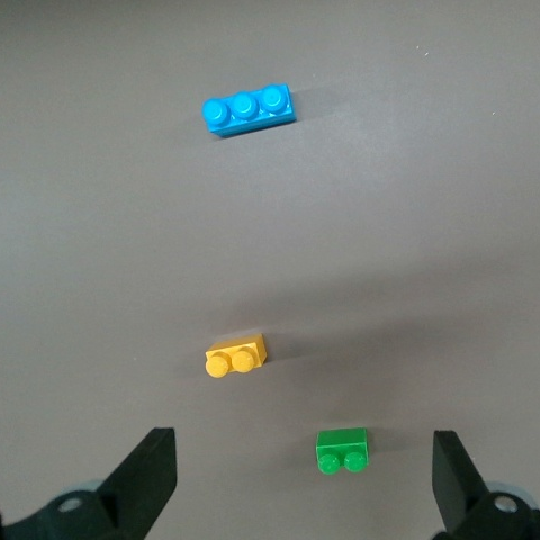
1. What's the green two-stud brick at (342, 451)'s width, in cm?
About 6.3 cm.
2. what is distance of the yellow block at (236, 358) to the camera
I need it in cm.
Somewhere near 50.0 cm.
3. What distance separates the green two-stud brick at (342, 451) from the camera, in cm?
About 53.2 cm.
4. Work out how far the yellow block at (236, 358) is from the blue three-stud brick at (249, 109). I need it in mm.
Around 274 mm.
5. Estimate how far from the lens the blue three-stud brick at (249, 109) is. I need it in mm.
458 mm from the camera.
